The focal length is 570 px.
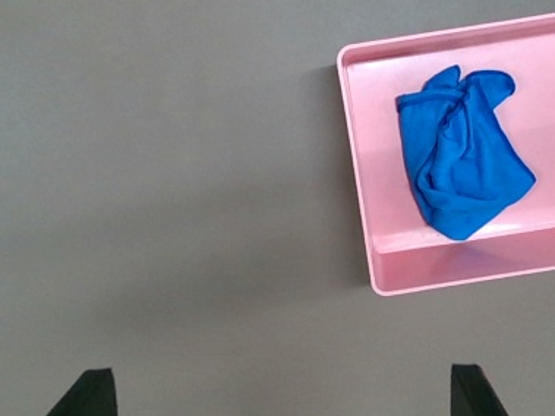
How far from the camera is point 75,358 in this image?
0.706 m

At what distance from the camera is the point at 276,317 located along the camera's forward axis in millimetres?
672

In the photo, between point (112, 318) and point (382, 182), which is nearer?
point (382, 182)

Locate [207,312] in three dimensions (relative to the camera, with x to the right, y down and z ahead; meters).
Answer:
(-0.081, 0.121, 0.678)

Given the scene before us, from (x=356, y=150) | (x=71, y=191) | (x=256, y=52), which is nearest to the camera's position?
(x=356, y=150)

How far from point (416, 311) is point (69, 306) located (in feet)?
1.332

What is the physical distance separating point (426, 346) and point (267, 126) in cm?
31.5

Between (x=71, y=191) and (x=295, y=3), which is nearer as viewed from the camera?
(x=295, y=3)

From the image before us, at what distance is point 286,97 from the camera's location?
2.018 ft

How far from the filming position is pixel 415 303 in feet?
2.141

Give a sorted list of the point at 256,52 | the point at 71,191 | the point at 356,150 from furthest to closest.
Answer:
1. the point at 71,191
2. the point at 256,52
3. the point at 356,150

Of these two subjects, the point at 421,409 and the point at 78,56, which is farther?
the point at 421,409

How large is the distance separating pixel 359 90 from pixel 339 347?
30.0 cm

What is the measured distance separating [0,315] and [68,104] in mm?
267

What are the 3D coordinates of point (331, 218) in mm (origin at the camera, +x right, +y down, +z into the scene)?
(62, 12, 640)

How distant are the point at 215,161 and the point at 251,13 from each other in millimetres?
166

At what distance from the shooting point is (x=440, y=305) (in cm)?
65.0

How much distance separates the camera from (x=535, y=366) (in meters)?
0.655

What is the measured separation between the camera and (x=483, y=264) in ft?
1.846

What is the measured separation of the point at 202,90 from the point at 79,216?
204 mm

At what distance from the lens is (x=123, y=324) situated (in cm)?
69.1

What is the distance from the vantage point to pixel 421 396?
0.677 meters

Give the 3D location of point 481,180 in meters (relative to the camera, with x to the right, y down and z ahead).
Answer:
(0.216, -0.029, 0.585)
